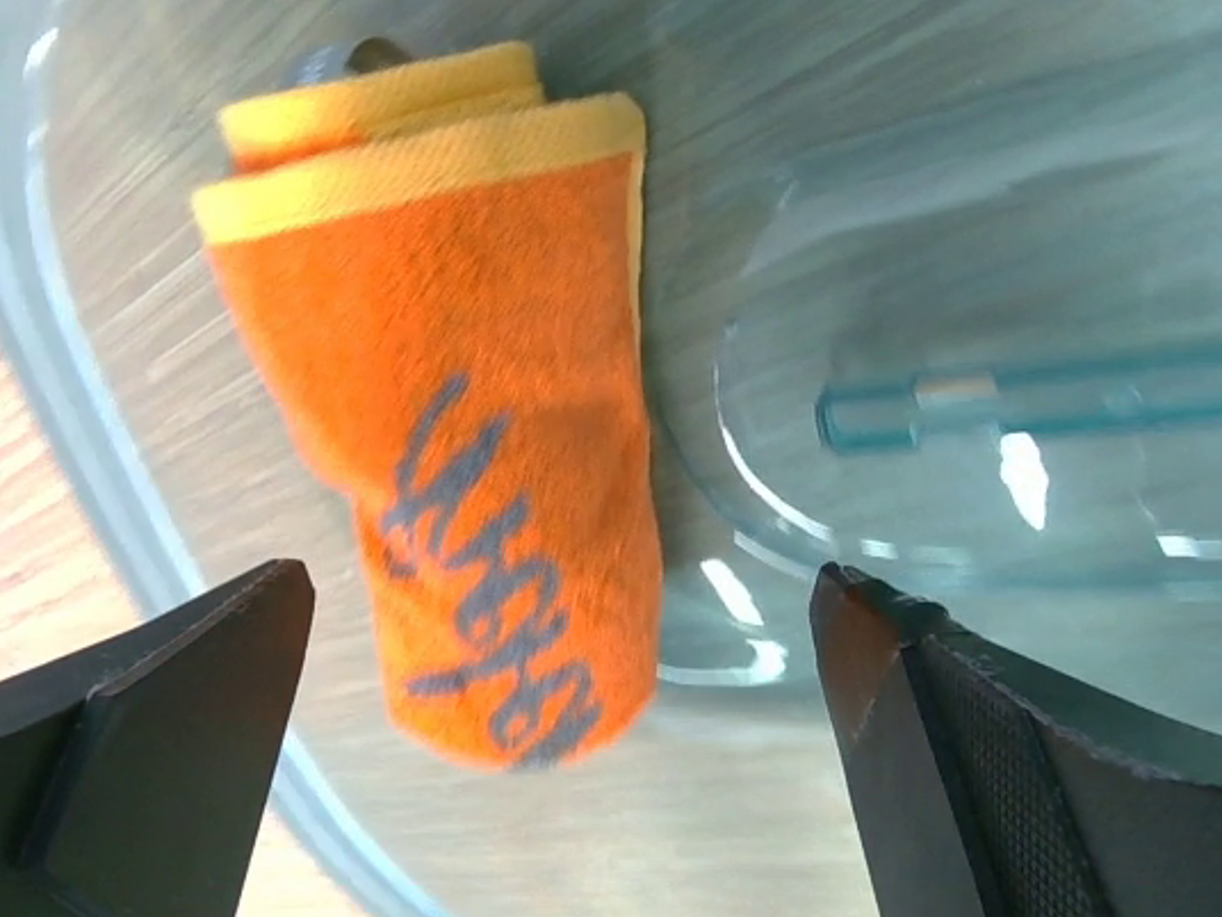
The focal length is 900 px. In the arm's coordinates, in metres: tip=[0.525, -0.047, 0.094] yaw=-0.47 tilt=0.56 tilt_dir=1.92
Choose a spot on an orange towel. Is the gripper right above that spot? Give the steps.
Orange towel: at (420, 231)
Spot straight below the gripper: (653, 454)
Error right in the picture ≈ -0.031 m
Error up in the picture ≈ 0.050 m
Picture right, in the arm's axes = (cos(yaw), sin(yaw)) = (cos(-0.47), sin(-0.47)) = (0.892, -0.453)
Picture up, in the arm's axes = (-sin(yaw), cos(yaw)) = (0.453, 0.892)
Move = error right × picture right + error up × picture up = -0.031 × (0.892, -0.453) + 0.050 × (0.453, 0.892) = (-0.005, 0.059) m
Target = tip + move = (0.525, -0.047) + (-0.005, 0.059) = (0.520, 0.012) m
Length of the move = √((-0.005)² + 0.059²) = 0.059 m
Lined up (within 0.02 m)? 0.059 ≥ 0.02, so no
